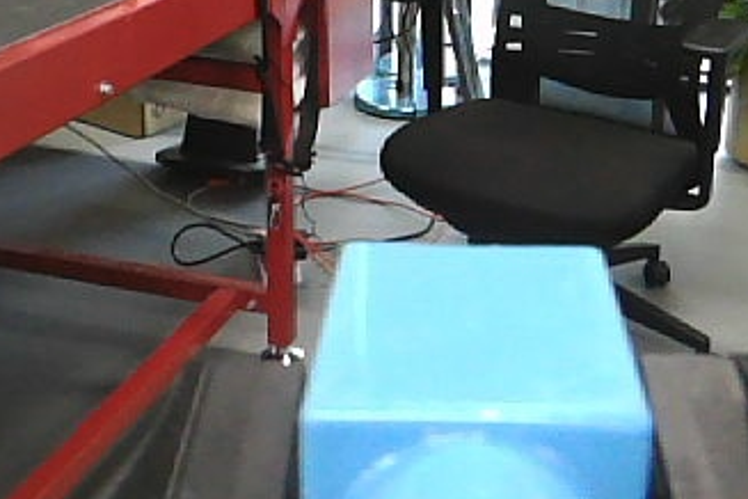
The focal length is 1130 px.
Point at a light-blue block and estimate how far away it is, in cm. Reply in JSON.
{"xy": [479, 436], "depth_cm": 8.8}
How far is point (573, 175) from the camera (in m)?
2.02
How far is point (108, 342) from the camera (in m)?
2.24
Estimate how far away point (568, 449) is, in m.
0.09
